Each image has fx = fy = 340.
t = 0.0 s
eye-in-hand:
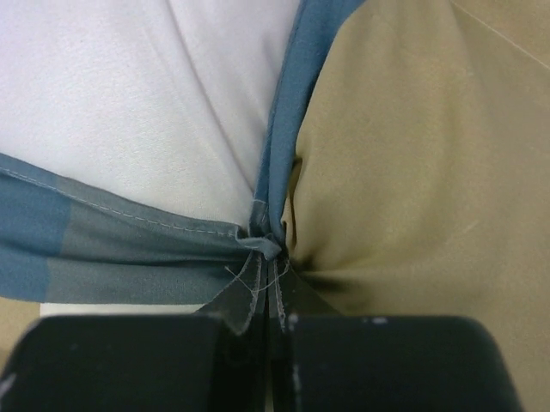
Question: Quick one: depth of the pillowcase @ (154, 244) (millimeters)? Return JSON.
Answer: {"value_mm": 130}

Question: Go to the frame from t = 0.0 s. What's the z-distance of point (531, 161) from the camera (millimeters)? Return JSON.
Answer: {"value_mm": 118}

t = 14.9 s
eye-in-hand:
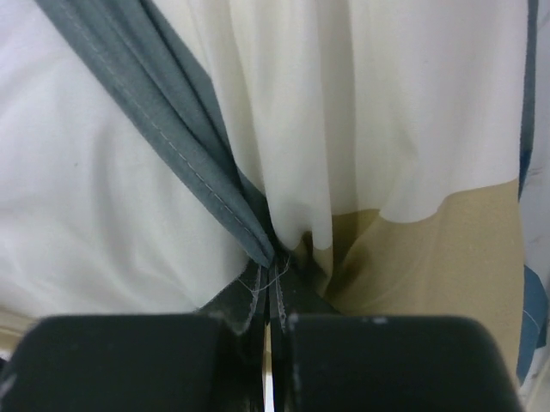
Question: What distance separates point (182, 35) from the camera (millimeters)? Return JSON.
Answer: {"value_mm": 144}

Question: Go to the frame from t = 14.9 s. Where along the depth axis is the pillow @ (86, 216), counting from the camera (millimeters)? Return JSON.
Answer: {"value_mm": 171}

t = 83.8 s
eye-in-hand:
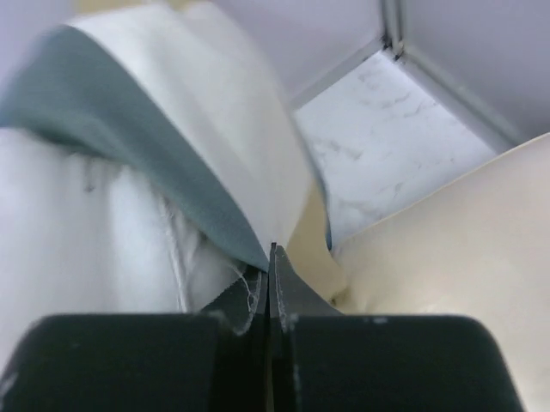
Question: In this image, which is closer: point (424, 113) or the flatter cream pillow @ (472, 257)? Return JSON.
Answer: {"value": "flatter cream pillow @ (472, 257)"}

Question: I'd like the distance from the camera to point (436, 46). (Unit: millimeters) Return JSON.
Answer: {"value_mm": 455}

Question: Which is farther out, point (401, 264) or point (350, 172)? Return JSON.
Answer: {"value": "point (350, 172)"}

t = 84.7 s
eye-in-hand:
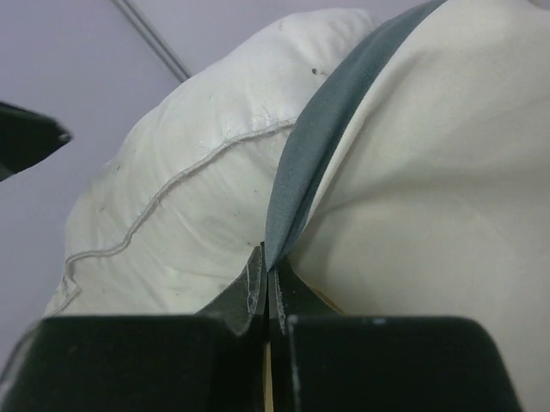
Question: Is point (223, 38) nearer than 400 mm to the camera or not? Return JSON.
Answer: {"value": false}

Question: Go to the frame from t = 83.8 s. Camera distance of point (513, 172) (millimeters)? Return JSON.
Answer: {"value_mm": 313}

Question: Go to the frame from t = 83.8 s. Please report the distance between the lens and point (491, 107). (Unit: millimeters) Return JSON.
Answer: {"value_mm": 424}

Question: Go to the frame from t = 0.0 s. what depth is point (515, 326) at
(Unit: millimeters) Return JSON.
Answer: {"value_mm": 121}

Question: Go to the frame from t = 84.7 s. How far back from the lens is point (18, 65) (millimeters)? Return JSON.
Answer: {"value_mm": 668}

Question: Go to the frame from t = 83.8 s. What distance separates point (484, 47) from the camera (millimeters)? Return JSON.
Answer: {"value_mm": 377}

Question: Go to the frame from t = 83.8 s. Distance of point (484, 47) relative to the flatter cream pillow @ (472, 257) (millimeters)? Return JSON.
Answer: {"value_mm": 250}

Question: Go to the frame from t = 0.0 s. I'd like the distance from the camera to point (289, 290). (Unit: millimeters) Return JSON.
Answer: {"value_mm": 93}

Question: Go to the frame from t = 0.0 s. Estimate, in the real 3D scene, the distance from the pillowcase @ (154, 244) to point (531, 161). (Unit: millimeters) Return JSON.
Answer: {"value_mm": 142}

